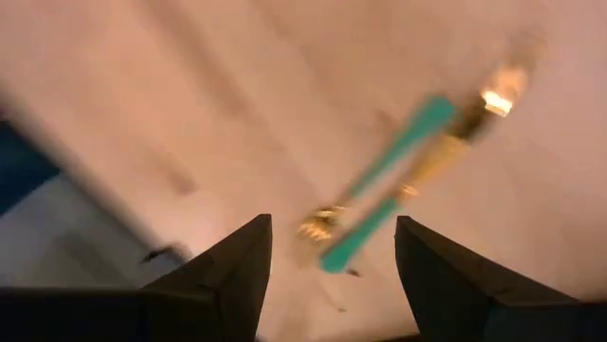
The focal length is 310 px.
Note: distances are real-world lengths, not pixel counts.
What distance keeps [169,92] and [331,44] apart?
12.8 centimetres

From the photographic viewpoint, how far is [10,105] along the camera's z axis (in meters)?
0.27

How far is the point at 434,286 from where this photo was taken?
0.08m

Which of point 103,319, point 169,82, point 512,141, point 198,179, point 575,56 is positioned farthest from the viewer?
point 198,179

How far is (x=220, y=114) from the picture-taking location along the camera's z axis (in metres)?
0.23

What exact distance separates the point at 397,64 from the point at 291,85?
7.0cm

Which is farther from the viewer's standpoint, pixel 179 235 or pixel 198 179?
pixel 179 235

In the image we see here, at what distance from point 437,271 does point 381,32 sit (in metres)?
0.15

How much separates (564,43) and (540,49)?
0.01 meters

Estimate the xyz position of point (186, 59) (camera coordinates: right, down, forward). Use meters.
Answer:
(-0.083, -0.079, 0.218)

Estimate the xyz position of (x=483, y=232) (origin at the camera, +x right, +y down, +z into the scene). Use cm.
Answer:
(14.2, 4.9, 24.1)

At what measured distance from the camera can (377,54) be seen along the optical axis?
0.630 feet

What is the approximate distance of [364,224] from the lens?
26.0 centimetres

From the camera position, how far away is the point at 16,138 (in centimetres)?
28.9

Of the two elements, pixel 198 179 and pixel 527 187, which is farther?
pixel 198 179

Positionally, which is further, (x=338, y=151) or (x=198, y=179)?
(x=198, y=179)

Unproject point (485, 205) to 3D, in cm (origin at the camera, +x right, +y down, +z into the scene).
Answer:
(13.7, 2.6, 22.9)

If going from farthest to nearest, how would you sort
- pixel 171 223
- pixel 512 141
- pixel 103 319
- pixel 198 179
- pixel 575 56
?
pixel 171 223 → pixel 198 179 → pixel 512 141 → pixel 575 56 → pixel 103 319

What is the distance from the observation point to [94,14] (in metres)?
0.21

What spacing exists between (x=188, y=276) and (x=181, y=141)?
0.700 feet

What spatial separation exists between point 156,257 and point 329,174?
22.5 centimetres

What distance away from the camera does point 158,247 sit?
33.0 cm

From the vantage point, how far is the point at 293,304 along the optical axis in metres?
0.33
